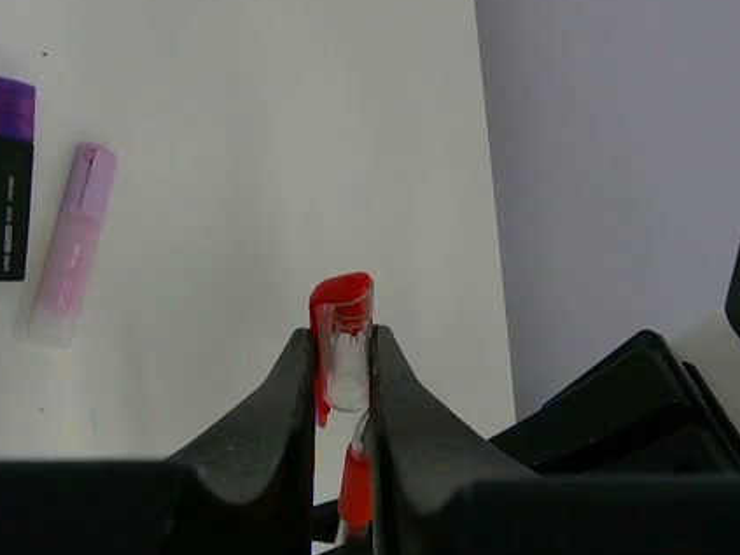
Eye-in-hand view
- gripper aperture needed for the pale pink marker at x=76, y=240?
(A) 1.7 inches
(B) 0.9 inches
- B
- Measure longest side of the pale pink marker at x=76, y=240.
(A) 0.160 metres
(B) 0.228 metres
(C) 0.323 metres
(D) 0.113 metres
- D
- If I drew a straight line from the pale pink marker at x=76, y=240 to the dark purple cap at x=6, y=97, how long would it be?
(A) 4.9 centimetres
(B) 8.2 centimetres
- B
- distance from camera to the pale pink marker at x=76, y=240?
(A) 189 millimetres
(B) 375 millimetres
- B
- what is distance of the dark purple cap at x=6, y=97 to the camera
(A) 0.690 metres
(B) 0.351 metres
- B
